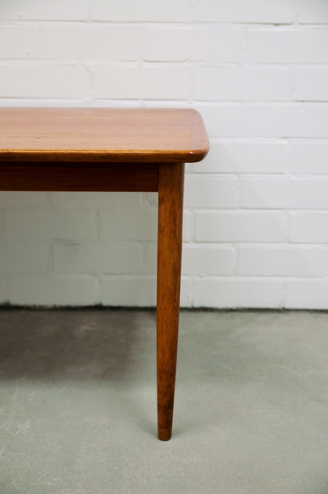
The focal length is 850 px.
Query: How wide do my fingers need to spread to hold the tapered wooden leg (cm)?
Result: about 4 cm
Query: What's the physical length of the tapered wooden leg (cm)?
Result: about 53 cm
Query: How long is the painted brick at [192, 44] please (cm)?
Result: about 23 cm
